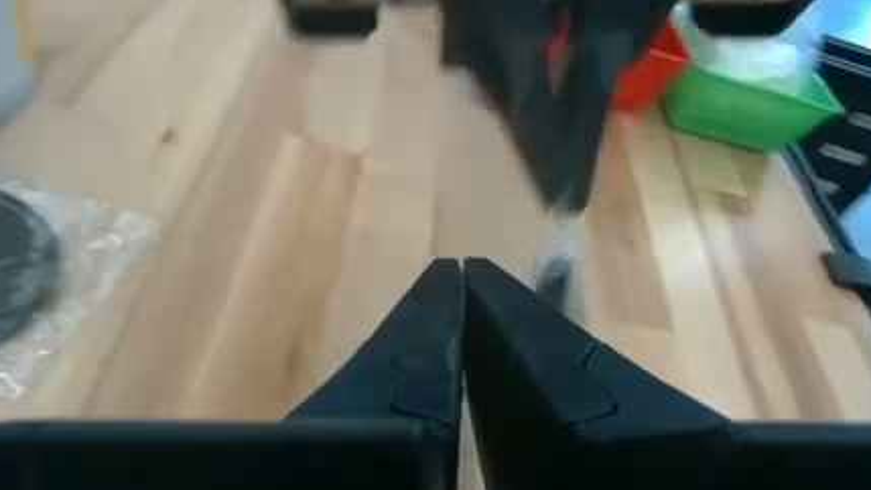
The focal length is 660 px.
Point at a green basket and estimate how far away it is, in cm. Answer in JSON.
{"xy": [719, 106], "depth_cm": 47.3}
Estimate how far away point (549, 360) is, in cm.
7.0
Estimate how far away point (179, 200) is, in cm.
31.5
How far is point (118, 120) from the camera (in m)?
0.34
